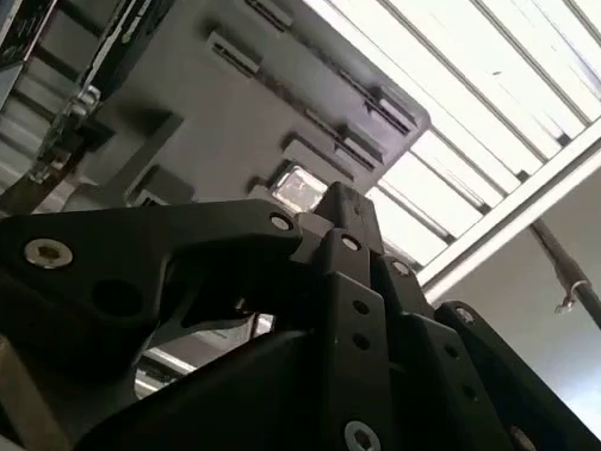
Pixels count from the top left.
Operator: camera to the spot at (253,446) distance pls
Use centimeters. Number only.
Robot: 6.4
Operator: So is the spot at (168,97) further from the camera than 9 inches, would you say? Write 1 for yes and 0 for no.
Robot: 1
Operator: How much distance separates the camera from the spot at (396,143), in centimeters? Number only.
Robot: 34.8
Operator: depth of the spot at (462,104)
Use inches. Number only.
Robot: 13.3
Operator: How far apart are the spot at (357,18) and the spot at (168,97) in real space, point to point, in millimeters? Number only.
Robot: 142
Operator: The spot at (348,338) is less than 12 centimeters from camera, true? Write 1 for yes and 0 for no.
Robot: 1
